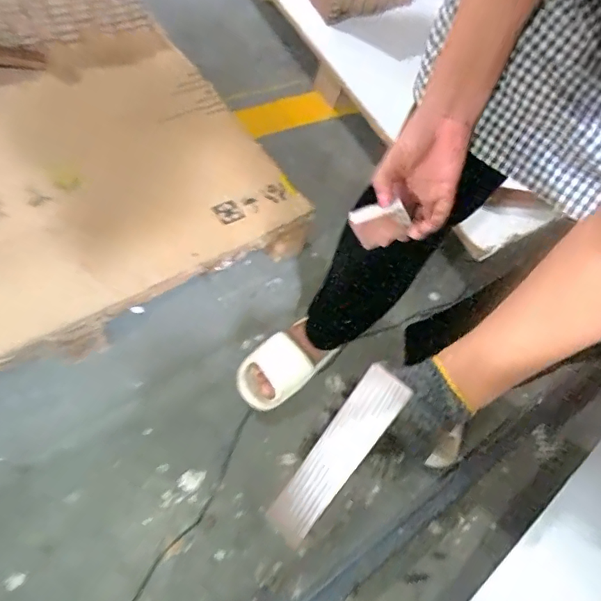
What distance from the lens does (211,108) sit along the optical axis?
1.256 metres

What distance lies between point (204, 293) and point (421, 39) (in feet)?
3.557

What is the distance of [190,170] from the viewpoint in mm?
1238

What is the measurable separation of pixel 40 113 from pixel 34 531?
2.834ft

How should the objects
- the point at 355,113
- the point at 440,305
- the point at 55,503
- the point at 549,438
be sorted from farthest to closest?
the point at 355,113 > the point at 440,305 > the point at 549,438 > the point at 55,503

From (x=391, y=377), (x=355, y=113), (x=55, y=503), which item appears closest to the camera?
(x=391, y=377)

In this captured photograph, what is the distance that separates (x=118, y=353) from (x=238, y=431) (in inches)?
11.05

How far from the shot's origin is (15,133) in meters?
1.068

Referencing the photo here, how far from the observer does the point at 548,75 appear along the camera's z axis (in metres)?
0.465

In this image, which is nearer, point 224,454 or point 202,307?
point 224,454

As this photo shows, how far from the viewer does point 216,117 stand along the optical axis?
4.163 ft

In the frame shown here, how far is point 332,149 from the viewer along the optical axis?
1346 mm

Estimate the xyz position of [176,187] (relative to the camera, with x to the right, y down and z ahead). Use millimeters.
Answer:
(-309, -281, 1213)

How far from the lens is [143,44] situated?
1206 mm

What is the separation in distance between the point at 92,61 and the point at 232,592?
3.839 ft

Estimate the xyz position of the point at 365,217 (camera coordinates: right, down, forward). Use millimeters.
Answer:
(69, -89, 520)

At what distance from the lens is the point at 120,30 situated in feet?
3.862

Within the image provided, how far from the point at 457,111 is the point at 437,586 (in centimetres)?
78.0

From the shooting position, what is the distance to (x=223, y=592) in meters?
0.788

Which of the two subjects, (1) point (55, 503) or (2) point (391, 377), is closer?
(2) point (391, 377)

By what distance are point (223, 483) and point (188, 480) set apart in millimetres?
62

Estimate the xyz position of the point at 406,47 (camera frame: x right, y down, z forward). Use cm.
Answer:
(32.8, -78.2, 150.9)

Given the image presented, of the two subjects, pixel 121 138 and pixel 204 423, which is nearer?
pixel 204 423
